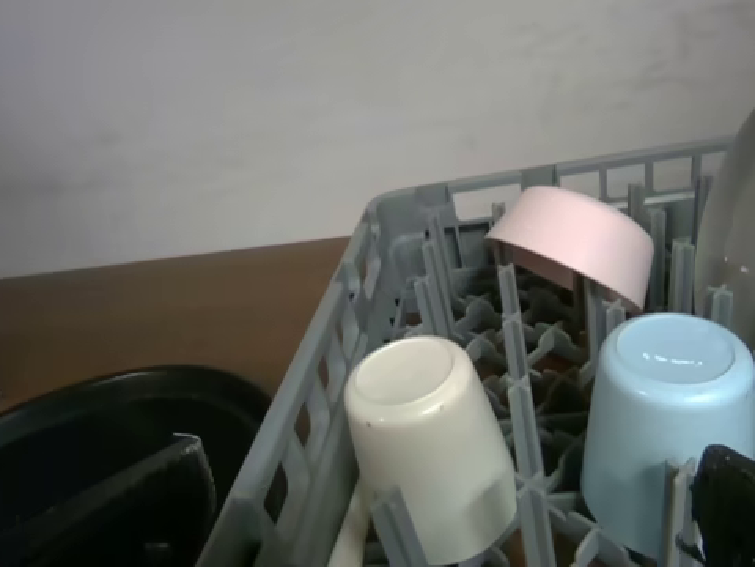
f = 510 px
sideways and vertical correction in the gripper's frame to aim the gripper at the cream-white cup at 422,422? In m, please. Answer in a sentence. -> It's 0.012m to the left and 0.062m down in the gripper's frame.
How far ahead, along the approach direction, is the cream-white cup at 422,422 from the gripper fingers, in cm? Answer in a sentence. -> The approach depth from the fingertips to the cream-white cup at 422,422 is about 8.8cm.
